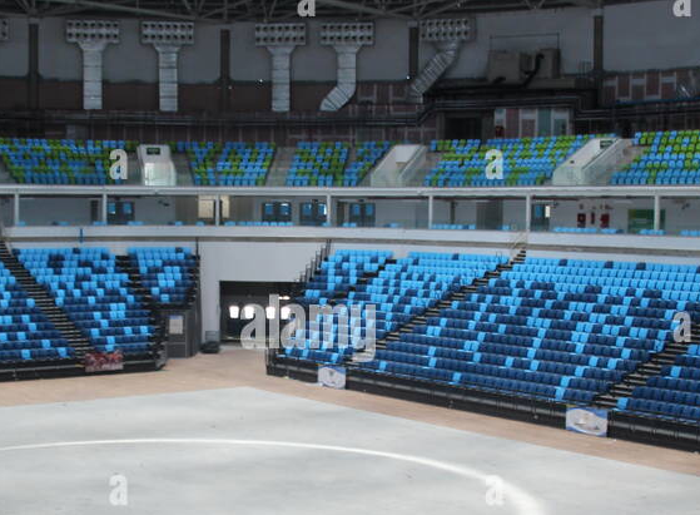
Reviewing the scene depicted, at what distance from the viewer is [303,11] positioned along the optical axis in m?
49.8

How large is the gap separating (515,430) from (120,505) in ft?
41.0

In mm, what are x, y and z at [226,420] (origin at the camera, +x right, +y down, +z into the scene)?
(-3273, 4294, 32386)

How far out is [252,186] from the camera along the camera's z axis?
50532 millimetres

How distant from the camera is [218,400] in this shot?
118 ft

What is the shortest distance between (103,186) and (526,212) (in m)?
16.6

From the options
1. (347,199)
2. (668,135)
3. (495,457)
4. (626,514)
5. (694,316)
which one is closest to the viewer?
(626,514)

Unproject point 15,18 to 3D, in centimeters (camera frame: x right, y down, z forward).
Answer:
(-1399, -992, 5266)

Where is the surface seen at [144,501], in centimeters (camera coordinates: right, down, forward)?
(-390, 463, 2309)

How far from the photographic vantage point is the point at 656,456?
28.6m

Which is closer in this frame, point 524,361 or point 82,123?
point 524,361

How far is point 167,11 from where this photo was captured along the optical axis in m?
53.3

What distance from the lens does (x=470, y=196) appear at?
4606 centimetres

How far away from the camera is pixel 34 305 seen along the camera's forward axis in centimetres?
4309

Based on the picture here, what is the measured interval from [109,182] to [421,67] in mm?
13897

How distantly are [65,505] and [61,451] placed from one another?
521 centimetres

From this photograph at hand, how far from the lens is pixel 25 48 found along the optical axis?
5309 centimetres

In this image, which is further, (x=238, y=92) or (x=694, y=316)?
(x=238, y=92)

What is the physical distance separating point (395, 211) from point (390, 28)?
851 cm

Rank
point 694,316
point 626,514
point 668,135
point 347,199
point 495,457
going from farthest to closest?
point 347,199
point 668,135
point 694,316
point 495,457
point 626,514

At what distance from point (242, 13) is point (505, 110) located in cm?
1261

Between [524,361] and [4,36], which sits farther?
[4,36]

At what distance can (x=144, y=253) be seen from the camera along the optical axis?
158 ft
